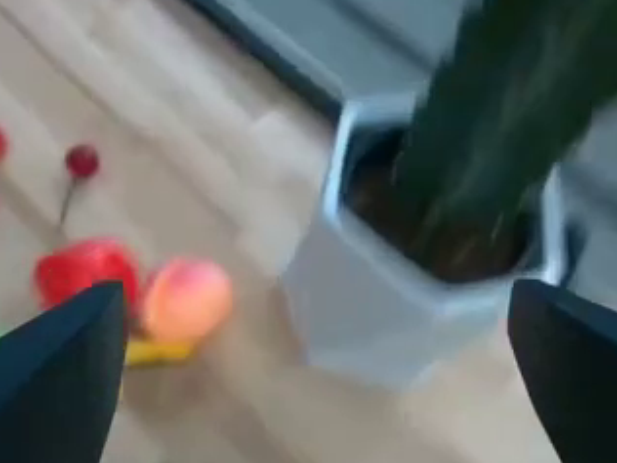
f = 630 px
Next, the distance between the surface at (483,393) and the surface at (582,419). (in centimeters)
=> 37.8
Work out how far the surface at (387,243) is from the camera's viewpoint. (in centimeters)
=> 34.3
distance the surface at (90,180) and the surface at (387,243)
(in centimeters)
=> 23.8
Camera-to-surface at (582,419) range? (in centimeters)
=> 9.1
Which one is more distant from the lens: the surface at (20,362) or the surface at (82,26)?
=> surface at (82,26)
